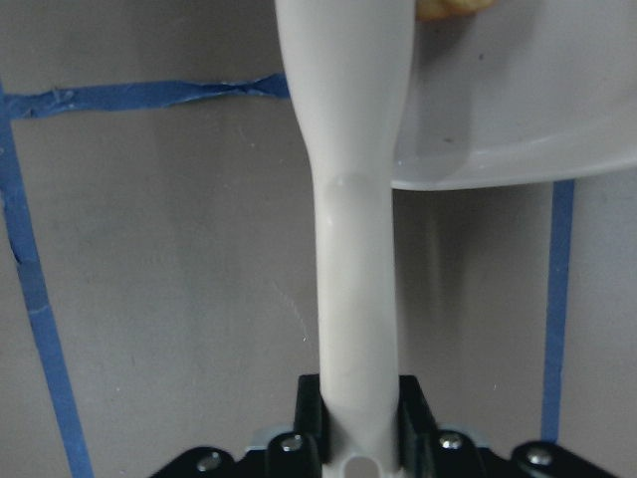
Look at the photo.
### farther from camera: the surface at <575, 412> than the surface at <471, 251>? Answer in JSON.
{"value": true}

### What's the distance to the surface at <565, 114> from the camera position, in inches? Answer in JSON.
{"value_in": 7.6}

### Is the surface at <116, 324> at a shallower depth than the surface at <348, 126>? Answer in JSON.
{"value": false}

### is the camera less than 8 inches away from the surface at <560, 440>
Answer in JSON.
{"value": false}

